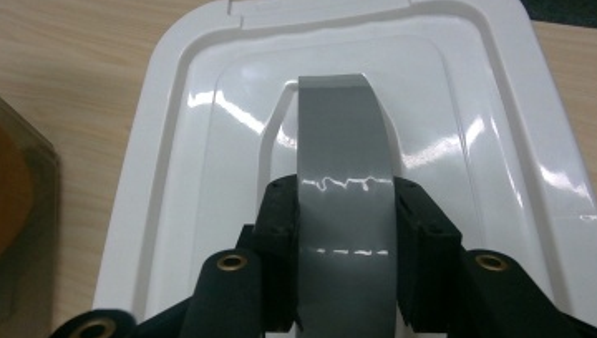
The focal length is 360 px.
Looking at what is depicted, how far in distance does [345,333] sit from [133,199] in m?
0.105

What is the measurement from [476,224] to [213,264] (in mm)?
81

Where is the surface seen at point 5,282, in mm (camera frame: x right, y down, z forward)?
(-173, 67, 214)

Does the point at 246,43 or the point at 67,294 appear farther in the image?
the point at 67,294

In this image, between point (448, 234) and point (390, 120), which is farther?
point (390, 120)

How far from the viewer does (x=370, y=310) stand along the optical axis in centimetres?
7.8

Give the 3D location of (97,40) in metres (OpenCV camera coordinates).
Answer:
(-0.173, -0.110, 0.317)

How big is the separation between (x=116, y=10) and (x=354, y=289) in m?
0.354

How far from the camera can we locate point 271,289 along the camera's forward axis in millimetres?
73

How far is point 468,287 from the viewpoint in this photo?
0.064 m

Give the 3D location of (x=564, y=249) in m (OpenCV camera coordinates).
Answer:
(0.072, 0.022, 0.093)

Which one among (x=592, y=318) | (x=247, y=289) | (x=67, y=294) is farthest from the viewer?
(x=67, y=294)

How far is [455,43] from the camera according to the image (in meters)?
0.152

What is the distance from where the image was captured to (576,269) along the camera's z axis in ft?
0.297

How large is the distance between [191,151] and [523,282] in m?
0.135

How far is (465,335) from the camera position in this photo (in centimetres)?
6.4

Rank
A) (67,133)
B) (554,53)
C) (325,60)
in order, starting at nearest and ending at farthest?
(325,60), (554,53), (67,133)

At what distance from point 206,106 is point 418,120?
9.5 cm

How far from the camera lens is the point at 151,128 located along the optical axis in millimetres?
166

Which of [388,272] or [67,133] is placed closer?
[388,272]

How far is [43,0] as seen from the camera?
355 millimetres

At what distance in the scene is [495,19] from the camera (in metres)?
0.146

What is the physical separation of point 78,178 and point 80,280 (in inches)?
2.92
